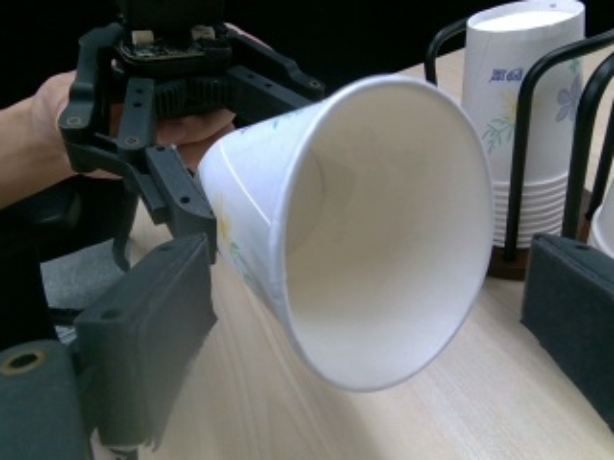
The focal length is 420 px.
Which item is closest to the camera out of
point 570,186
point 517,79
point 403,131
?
point 403,131

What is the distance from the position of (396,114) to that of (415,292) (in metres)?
0.053

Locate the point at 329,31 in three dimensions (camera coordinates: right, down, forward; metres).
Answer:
(0.057, -0.503, 1.050)

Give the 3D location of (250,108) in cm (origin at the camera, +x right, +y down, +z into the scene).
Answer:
(-2.6, -5.6, 19.2)

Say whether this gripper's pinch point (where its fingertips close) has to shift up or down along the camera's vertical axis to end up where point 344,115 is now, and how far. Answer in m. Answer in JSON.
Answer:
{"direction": "up", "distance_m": 0.039}

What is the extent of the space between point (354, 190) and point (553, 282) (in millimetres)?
77

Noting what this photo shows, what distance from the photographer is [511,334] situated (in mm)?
214

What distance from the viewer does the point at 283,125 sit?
10.1cm

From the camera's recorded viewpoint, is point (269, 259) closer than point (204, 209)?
Yes

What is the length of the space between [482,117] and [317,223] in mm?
117

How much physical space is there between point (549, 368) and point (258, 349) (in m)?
0.157

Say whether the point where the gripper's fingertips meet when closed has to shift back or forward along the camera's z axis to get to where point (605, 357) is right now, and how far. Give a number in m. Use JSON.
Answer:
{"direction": "back", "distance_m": 0.042}

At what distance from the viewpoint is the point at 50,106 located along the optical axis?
251mm

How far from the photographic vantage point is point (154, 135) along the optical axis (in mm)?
161

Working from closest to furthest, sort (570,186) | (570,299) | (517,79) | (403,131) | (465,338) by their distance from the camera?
(570,299) → (403,131) → (570,186) → (517,79) → (465,338)

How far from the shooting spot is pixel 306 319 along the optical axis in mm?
127

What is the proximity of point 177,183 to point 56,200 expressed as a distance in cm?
31.3

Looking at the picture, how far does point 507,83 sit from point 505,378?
144 mm

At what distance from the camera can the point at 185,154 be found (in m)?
0.214

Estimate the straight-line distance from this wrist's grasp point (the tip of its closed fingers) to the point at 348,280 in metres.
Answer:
0.031

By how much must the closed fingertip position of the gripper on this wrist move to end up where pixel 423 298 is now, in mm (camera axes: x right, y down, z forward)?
(19, 14, 11)

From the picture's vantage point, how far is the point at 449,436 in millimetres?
183

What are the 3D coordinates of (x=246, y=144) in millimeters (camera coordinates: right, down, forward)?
(-16, -24, 116)

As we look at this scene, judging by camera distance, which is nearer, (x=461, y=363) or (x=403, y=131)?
(x=403, y=131)

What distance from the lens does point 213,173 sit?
129mm

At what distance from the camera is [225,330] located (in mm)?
269

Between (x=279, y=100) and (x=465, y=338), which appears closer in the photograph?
(x=279, y=100)
